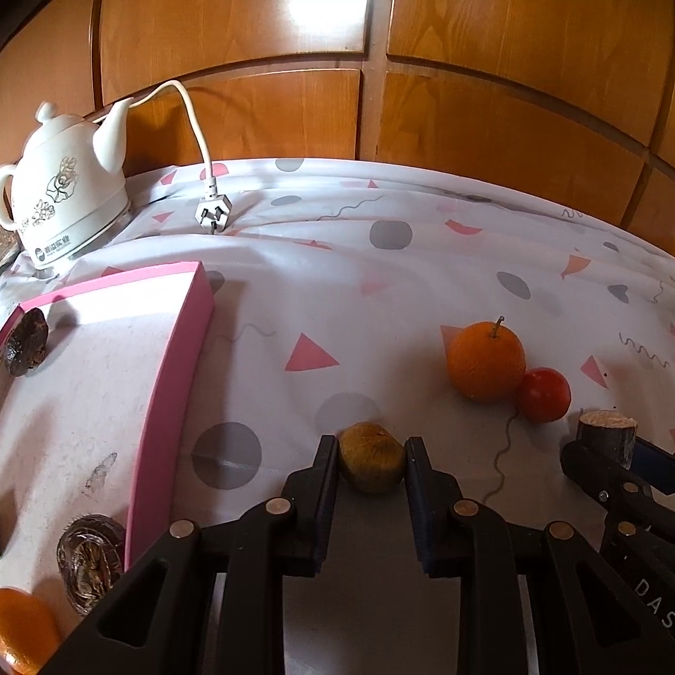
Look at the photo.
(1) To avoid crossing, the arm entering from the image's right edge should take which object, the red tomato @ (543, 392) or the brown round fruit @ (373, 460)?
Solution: the red tomato
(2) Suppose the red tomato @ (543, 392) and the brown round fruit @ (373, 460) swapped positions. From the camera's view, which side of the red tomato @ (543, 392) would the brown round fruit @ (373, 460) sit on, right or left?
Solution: right
